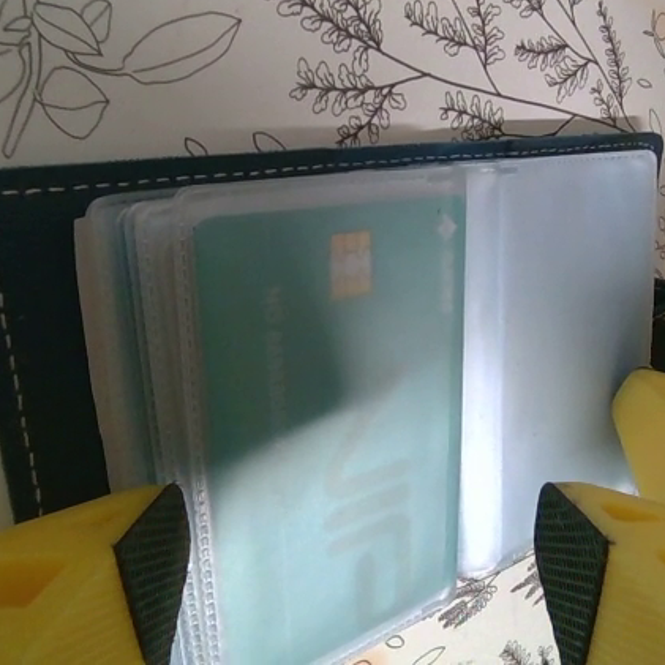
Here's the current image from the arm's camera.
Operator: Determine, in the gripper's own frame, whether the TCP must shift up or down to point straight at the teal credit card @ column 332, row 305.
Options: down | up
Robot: up
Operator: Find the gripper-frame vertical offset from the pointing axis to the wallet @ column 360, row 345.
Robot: 15 mm up
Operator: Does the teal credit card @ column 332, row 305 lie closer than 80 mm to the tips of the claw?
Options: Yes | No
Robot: Yes
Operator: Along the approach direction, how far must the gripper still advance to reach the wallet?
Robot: 24 mm
